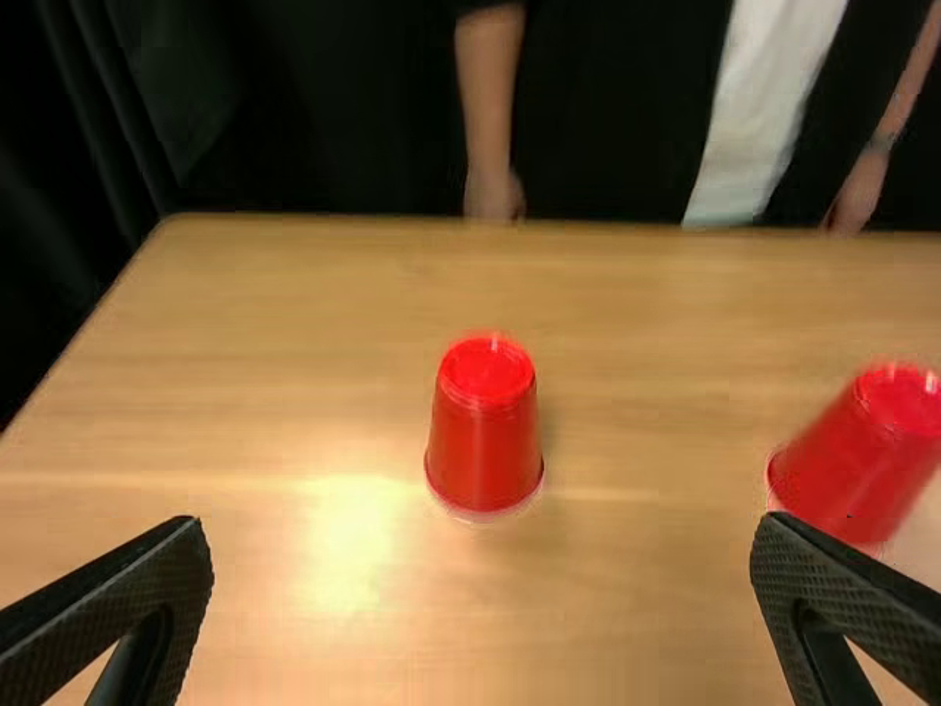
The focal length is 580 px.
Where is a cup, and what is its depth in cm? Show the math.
Position in the image: (485, 455)
Endpoints: (431, 426), (537, 426)
Span in pixels = 537 - 431 = 106 px
True span ≈ 7.1 cm
Distance = focal length × true span / span in pixels = 580 × 7.1 / 106 = 38.8 cm
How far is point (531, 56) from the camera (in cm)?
60.0
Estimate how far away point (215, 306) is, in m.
0.574
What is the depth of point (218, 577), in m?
0.386
